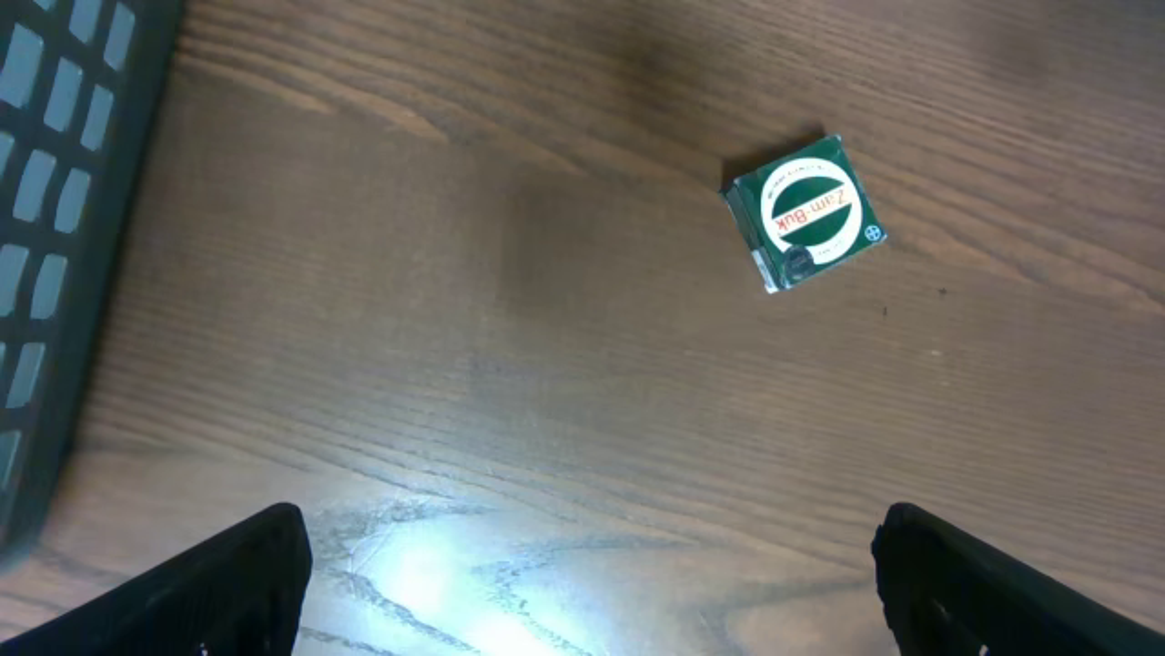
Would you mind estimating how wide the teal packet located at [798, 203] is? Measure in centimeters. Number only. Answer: 6.5
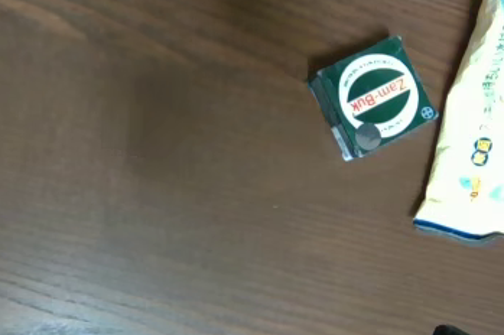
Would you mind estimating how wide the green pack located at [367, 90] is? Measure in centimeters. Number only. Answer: 6.5
